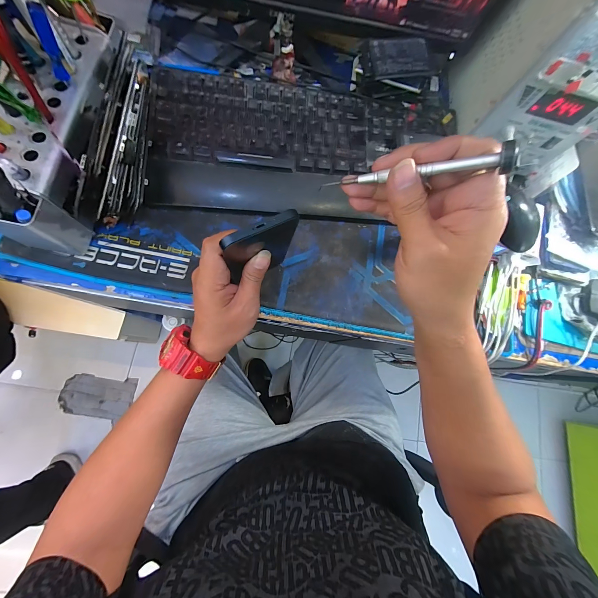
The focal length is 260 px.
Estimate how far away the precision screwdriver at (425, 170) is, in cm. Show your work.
Edge pixels: (322, 185), (515, 141)
Real span across the line of sight ~ 13.4 cm
Span in the image = sqrt((515 - 322)**2 + (185 - 141)**2) = 198 px
Distance from the camera = focal length * real span / span in the image = 260 * 13.4 / 198 = 17.6 cm
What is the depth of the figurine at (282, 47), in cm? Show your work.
Edge pixels: (281, 12), (283, 81)
Real span across the line of sight ~ 9.7 cm
Span in the image = sqrt((283 - 281)**2 + (81 - 12)**2) = 69 px
Distance from the camera = focal length * real span / span in the image = 260 * 9.7 / 69 = 36.6 cm
